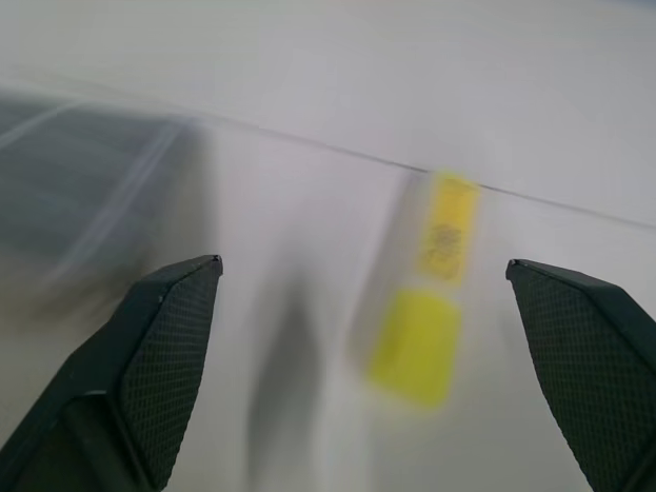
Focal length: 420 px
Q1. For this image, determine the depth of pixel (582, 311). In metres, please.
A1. Close to 0.073 m.

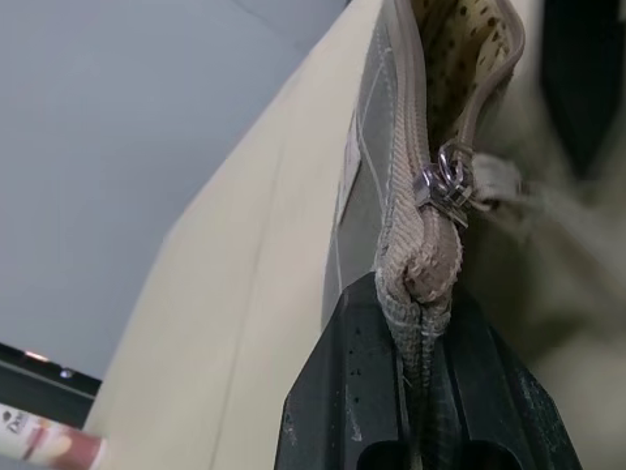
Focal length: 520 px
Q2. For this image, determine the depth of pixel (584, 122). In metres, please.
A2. Close to 0.129 m.

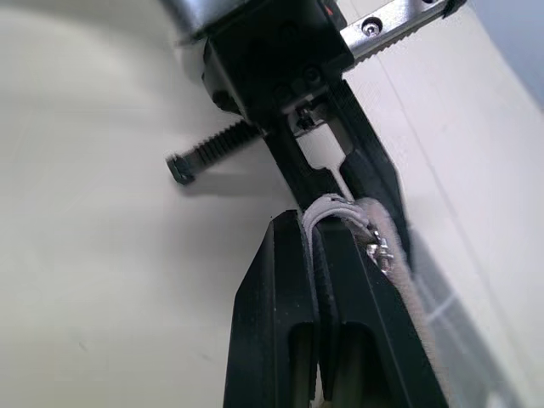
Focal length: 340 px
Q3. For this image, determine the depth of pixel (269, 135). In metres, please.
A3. Close to 0.121 m.

